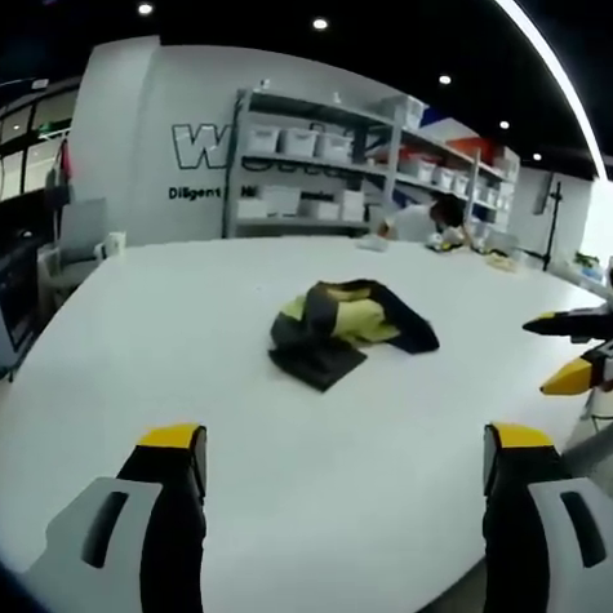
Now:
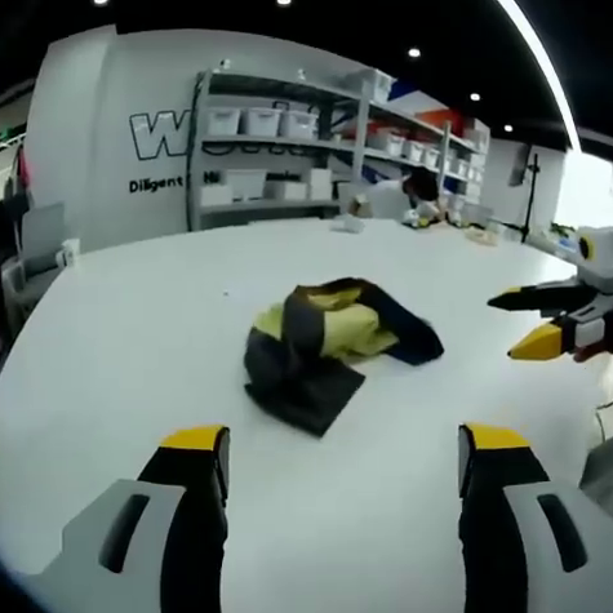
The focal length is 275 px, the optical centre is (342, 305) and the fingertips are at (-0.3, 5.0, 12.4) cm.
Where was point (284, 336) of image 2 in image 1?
[304, 317]
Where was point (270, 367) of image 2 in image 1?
[291, 336]
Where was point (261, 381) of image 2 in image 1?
[282, 346]
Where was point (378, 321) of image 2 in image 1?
[383, 315]
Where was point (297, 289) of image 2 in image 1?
[318, 284]
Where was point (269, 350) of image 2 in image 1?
[291, 326]
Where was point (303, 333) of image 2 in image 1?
[320, 315]
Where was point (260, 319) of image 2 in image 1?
[286, 306]
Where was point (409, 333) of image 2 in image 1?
[409, 328]
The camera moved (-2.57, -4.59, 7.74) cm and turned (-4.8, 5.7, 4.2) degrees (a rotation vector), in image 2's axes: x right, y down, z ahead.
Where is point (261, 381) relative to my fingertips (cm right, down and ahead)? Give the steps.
Match in image 1: (282, 346)
Lens distortion: too large to triangulate
Estimated depth ≈ 25.8 cm
Right of the camera ≈ -8.1 cm
Down from the camera ≈ 7.5 cm
Offset = (right, down, depth) - fingertips = (-8.1, 7.5, 25.8) - (-0.3, 5.0, 12.4) = (-7.8, 2.5, 13.4) cm
Between the fingers? no
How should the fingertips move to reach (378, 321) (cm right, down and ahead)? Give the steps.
Match in image 1: (383, 315)
Lens distortion: small
Corrected for the turn = (383, 315) rotated by (4.8, -5.7, -4.2) degrees = (355, 290)
Parallax in y = 290 - 321 = -31 px
Pixels from centre = 290 - 305 = -15 px
Depth = (focal length · move down - pixels from centre · move ahead) / parallax = (275 · (-4.59) - (-15) · 7.74) / (-31) = (-1262.25 - (-116.1)) / (-31) = -1146.15 / (-31) = 37.0 cm
Right of the camera = (x - centre x) · depth / focal length = (378 - 342) · 37.0 / 275 = 4.8 cm
Down from the camera = (y - centre y) · depth / focal length = (321 - 305) · 37.0 / 275 = 2.2 cm
Offset = (right, down, depth) - fingertips = (4.8, 2.2, 37.0) - (-0.3, 5.0, 12.4) = (5.1, -2.8, 24.6) cm
Between the fingers? no
